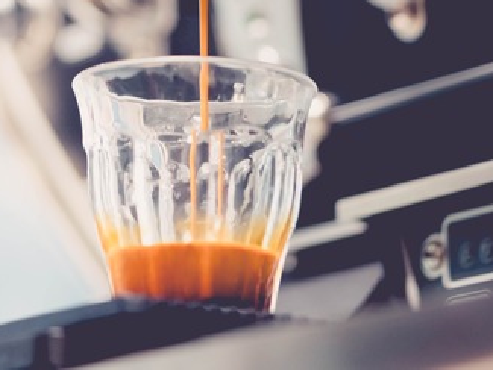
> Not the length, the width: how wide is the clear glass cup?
About 2.4 inches.
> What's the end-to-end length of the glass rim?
2.7 inches or so.
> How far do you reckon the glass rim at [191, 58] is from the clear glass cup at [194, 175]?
I'd say 1.3 inches.
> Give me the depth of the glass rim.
Roughly 26.0 inches.
